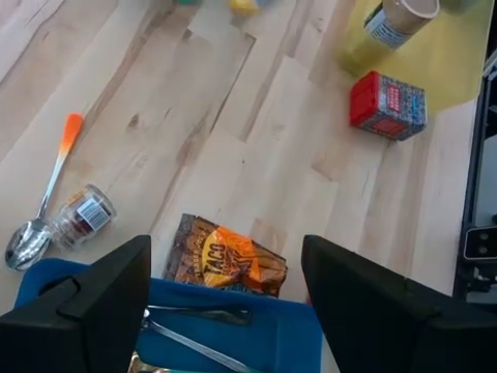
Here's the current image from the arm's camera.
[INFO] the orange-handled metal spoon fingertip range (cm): 25
